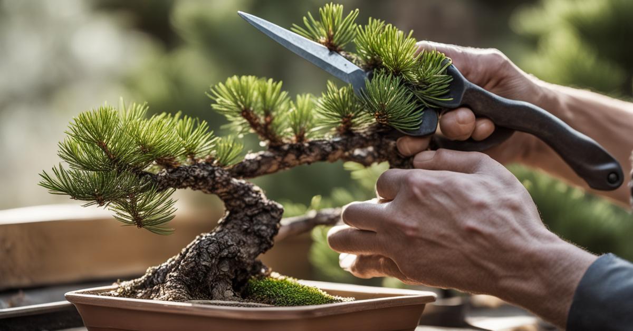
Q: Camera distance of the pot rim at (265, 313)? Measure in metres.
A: Maybe 0.397m.
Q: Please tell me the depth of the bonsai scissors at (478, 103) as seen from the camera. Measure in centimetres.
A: 49.3cm, roughly.
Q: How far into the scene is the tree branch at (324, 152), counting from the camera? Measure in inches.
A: The depth is 20.4in.
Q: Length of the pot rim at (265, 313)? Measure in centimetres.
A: It measures roughly 18.0cm.
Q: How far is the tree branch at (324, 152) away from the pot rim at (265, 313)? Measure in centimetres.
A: 14.8cm
